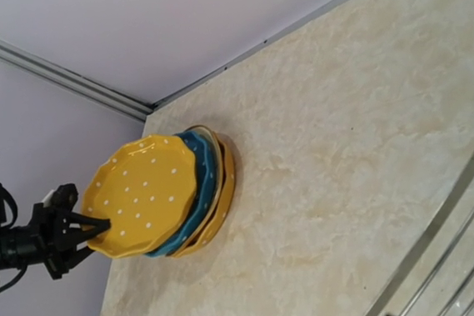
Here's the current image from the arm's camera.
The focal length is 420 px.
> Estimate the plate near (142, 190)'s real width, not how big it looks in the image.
19.5 centimetres
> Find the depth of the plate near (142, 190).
62.3 centimetres
